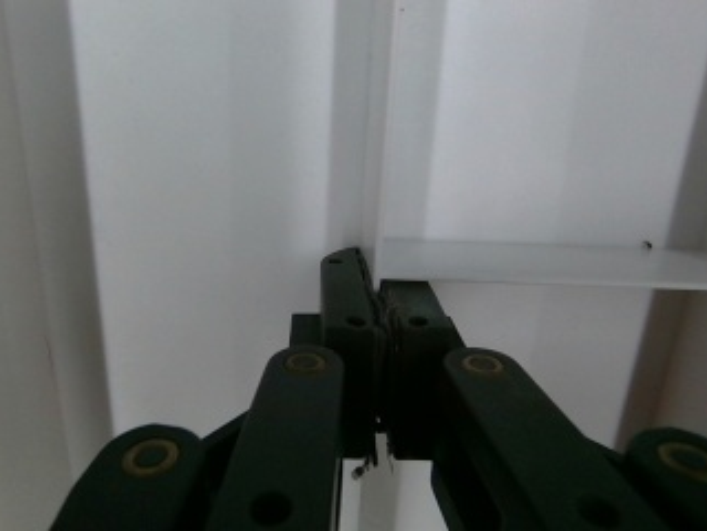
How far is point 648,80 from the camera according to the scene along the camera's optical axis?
0.155 meters

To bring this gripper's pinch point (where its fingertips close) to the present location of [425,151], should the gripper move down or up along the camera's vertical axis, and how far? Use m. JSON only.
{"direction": "up", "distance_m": 0.042}

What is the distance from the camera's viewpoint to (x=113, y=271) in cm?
16.0

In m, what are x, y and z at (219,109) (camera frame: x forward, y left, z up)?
(0.147, 0.042, 0.049)

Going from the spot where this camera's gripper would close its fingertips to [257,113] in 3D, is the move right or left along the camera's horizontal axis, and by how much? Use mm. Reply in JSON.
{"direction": "left", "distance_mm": 33}

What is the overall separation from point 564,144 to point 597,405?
0.098m

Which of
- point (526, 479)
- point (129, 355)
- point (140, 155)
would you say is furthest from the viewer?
point (129, 355)

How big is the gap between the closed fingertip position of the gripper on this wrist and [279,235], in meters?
0.056

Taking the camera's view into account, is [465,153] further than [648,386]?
No

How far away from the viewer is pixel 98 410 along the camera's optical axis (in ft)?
0.583

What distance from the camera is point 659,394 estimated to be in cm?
18.4

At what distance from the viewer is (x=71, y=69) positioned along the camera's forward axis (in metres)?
0.134

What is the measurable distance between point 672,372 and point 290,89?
168mm

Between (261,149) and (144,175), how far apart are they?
0.127 feet

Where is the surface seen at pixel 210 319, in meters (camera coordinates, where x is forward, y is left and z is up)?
(0.167, 0.051, -0.019)

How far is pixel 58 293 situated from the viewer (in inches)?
6.33

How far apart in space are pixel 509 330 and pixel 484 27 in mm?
98

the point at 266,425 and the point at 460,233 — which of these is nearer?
the point at 266,425

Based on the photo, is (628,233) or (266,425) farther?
(628,233)

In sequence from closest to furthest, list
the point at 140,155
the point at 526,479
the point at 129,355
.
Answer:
the point at 526,479 → the point at 140,155 → the point at 129,355

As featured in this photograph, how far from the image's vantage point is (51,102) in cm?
13.8

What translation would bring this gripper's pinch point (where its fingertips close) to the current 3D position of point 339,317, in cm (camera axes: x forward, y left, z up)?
(-2.8, 0.5, -0.2)

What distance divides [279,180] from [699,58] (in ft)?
0.448

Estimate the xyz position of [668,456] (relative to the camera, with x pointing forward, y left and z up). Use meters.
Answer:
(0.059, -0.037, -0.023)

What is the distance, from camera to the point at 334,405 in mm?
64

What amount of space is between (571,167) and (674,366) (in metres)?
0.085

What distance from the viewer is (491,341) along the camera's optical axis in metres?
0.173
